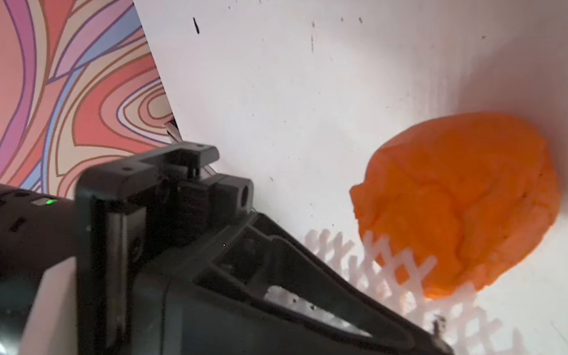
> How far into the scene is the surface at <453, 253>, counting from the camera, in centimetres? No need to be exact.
It's roughly 13 centimetres from the lens.
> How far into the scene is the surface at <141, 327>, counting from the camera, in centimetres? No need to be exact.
The depth is 10 centimetres.
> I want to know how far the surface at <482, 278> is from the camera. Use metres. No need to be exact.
Estimated at 0.14 metres.
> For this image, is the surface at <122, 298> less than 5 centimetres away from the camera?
No.
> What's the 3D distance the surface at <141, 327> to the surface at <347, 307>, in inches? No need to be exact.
The distance is about 2 inches.
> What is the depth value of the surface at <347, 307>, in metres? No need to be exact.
The depth is 0.12 metres.
